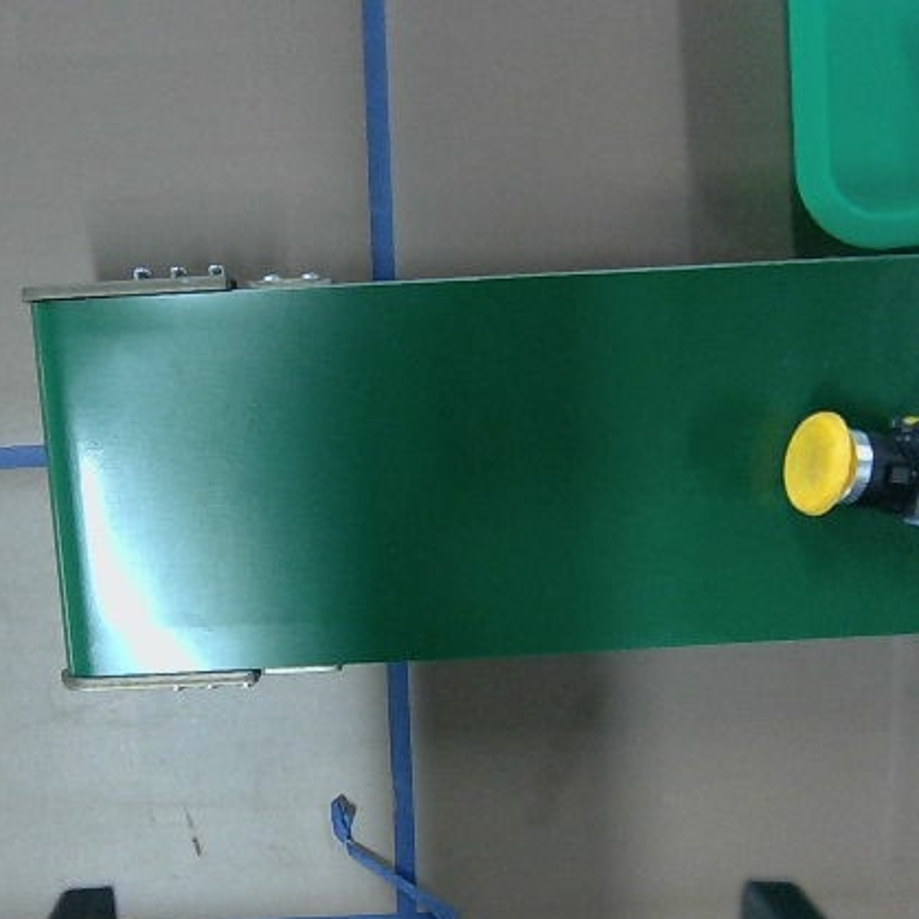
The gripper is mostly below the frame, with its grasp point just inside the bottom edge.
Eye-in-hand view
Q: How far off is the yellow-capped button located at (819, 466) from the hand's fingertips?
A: 278 mm
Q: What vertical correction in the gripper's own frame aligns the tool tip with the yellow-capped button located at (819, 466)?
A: 58 mm up
